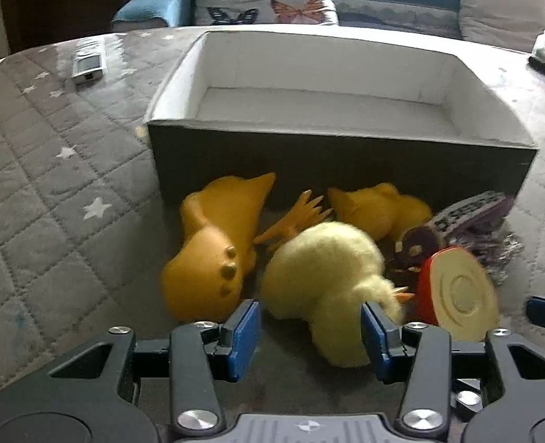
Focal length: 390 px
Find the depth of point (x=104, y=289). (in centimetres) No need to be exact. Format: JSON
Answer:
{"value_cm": 23}
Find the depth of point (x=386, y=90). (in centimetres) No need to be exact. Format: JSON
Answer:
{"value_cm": 40}
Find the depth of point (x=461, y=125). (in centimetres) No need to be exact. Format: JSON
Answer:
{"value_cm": 36}
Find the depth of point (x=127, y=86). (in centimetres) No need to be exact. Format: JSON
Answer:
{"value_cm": 42}
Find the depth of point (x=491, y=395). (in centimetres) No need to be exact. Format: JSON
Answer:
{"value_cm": 7}
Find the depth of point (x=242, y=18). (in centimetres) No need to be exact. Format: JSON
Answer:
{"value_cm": 144}
